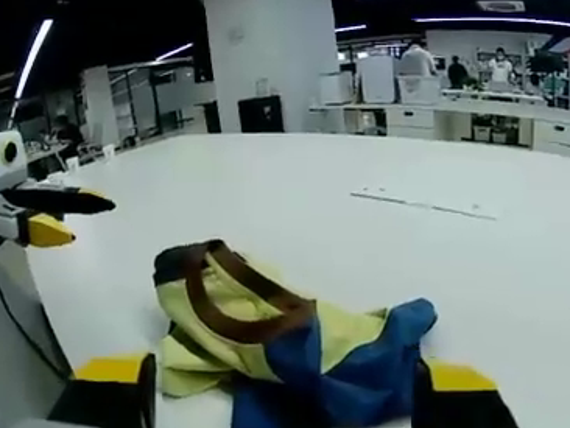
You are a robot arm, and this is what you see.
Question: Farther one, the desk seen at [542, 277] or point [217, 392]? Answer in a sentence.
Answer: As for the desk seen at [542, 277] and point [217, 392], the farther away is the desk seen at [542, 277].

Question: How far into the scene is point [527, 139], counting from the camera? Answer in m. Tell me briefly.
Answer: Measured from the camera, point [527, 139] is 3.484 meters away.

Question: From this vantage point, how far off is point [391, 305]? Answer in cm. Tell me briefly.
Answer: Point [391, 305] lies at roughly 32.9 centimeters from the camera.

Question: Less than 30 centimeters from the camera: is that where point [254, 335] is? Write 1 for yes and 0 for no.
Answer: 1

